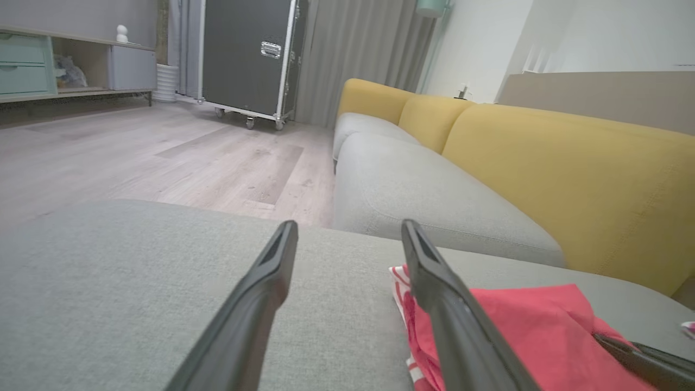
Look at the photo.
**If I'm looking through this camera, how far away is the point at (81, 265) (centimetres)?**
22.7 cm.

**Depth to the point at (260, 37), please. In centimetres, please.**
214.0 cm.

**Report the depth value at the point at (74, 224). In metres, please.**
0.285 m.

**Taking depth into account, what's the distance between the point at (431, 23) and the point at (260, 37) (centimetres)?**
214.2 cm.

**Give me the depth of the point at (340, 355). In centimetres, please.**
20.0 cm.

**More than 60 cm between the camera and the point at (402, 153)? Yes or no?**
Yes.

